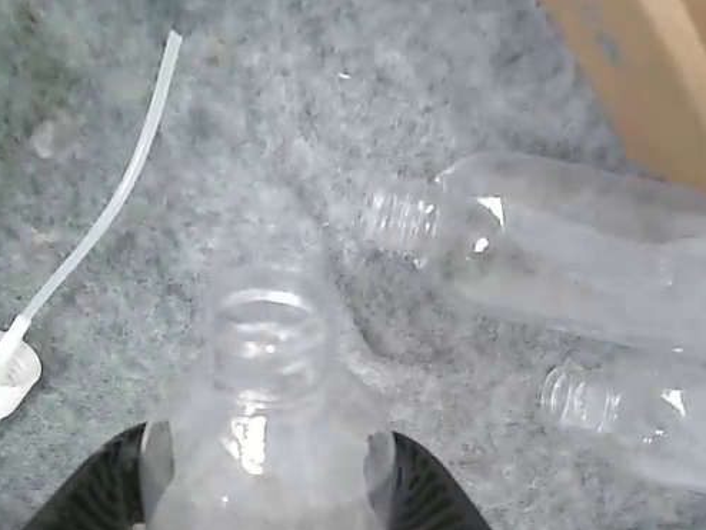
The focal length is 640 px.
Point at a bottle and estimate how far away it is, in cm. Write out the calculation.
Pixel: (579, 249)
Endpoints: (543, 323), (576, 166)
Span in pixels = √((576 - 543)² + (323 - 166)²) = 160 px
Actual span ≈ 4.7 cm
Depth = focal length · actual span / span in pixels = 640 · 4.7 / 160 = 18.8 cm
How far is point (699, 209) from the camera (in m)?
0.18
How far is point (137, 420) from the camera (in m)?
0.22
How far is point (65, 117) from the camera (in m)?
0.18
